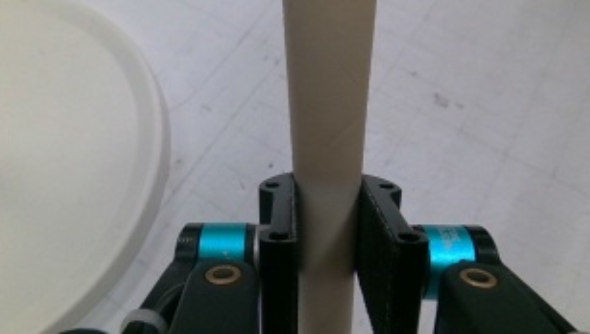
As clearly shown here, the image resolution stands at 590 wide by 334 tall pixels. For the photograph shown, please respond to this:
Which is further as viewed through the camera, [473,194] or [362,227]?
[473,194]

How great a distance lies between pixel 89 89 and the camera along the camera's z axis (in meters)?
0.209

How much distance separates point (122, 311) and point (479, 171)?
0.576 feet

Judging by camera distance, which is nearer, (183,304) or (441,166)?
(183,304)

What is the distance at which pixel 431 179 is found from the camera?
0.201 metres

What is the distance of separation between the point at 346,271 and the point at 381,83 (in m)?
0.154

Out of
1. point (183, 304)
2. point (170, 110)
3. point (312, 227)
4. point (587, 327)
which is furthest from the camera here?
point (170, 110)

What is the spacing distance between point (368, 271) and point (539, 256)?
13.8cm

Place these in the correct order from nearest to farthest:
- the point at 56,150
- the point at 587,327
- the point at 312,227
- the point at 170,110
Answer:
the point at 312,227 → the point at 587,327 → the point at 56,150 → the point at 170,110

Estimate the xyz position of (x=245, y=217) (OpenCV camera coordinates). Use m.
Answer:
(-0.023, 0.024, 0.191)

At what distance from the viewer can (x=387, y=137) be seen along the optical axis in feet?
0.693

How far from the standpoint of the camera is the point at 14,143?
194 mm

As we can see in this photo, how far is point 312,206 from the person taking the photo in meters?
0.088

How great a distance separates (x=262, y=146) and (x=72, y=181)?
89mm

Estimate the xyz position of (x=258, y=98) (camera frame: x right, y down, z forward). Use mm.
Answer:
(-19, -35, 220)

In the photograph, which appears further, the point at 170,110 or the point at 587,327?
the point at 170,110

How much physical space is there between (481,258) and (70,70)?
21.5cm

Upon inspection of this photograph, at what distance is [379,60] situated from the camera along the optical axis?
23.3 cm

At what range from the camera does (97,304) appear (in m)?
0.172

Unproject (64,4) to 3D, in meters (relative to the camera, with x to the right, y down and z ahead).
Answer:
(-0.129, -0.091, 0.234)

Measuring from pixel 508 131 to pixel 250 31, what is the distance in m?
0.148

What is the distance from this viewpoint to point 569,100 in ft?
0.730

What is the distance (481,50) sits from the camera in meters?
0.237
